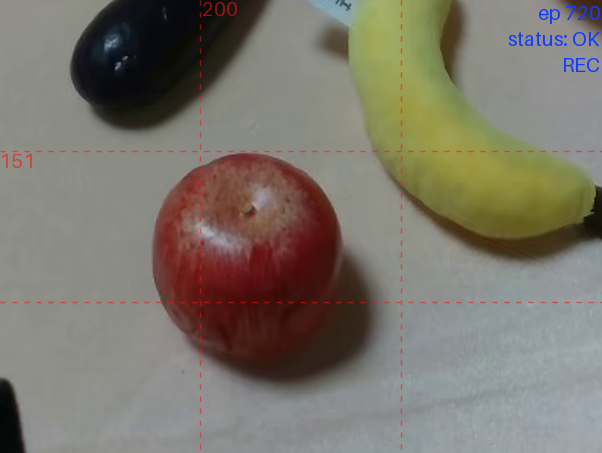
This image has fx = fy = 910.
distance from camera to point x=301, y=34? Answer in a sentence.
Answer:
It's 47.0 centimeters away.
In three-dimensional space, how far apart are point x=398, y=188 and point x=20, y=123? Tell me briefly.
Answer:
Around 18.0 centimeters.
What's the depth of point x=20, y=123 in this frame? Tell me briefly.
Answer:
44.3 centimeters.
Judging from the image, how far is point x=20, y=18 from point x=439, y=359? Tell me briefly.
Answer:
roughly 27.3 centimeters
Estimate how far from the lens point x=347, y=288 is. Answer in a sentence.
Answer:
The depth is 39.6 centimeters.
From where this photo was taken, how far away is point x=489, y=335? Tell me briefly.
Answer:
Estimated at 38.4 centimeters.
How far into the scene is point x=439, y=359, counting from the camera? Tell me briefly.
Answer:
37.8 centimeters.
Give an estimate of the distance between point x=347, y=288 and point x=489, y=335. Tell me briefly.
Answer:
~6.4 centimeters
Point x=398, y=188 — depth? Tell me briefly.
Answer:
42.2 centimeters from the camera.
